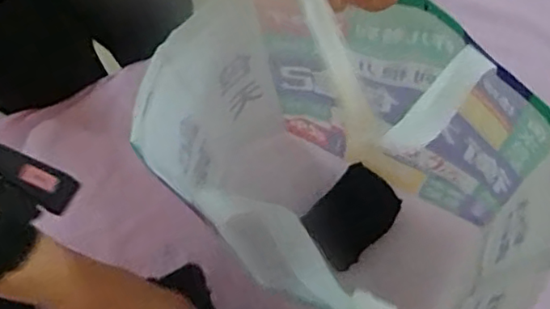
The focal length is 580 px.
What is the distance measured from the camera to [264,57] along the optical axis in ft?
1.591

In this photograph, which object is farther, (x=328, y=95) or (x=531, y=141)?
(x=328, y=95)

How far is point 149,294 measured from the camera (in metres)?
0.475

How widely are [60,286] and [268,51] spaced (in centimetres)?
23.3

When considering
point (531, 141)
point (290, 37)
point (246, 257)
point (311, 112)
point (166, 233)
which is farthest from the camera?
point (166, 233)

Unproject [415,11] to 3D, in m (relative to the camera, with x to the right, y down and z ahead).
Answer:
(0.093, -0.095, 0.376)

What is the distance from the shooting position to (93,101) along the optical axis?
68.8 centimetres

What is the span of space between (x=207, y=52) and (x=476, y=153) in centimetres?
23.8

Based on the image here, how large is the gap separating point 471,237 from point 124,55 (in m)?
0.452

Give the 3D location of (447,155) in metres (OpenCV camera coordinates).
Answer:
(0.159, 0.001, 0.528)

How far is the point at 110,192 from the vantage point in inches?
26.50

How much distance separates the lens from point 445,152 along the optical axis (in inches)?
20.86

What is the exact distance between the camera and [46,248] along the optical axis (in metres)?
0.431

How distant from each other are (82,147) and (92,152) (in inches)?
0.51

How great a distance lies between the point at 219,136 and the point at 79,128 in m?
0.231

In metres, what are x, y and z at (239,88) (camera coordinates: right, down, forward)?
(-0.030, -0.057, 0.504)

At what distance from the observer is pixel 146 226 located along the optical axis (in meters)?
0.663

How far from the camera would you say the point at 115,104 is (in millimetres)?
685

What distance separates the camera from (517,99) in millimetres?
359

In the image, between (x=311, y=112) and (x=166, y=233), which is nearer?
(x=311, y=112)

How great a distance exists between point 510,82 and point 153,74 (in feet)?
0.727

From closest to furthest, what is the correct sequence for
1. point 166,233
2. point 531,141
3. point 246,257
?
point 246,257
point 531,141
point 166,233

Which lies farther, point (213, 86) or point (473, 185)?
point (473, 185)
